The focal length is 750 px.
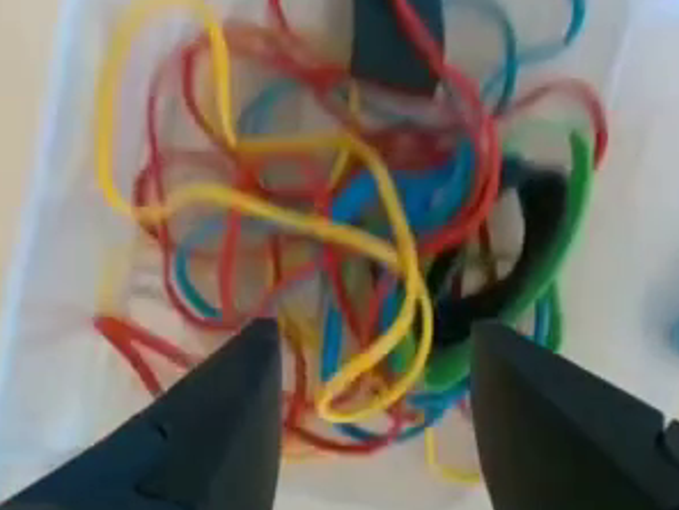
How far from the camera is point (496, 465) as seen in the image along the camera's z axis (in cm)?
9.5

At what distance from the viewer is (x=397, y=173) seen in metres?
0.18

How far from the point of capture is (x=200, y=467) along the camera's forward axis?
0.06 m

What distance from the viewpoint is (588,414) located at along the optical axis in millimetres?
77

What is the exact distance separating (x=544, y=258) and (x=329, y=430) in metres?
0.07

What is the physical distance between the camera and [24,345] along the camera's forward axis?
0.20 meters

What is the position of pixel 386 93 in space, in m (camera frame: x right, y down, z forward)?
(0.011, -0.038, 0.172)

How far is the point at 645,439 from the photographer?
0.07 metres

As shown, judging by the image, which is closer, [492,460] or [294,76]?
[492,460]

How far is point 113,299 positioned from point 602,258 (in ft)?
0.45

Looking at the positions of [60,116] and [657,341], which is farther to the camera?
[657,341]

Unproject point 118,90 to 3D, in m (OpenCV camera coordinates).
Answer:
(-0.058, -0.043, 0.189)

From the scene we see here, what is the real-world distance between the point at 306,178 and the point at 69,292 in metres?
0.07

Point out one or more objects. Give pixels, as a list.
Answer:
- piled bands (336, 217)

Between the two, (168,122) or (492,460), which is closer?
(492,460)

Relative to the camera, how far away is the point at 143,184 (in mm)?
189

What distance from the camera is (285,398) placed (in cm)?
20.1

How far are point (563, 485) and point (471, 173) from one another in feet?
0.36
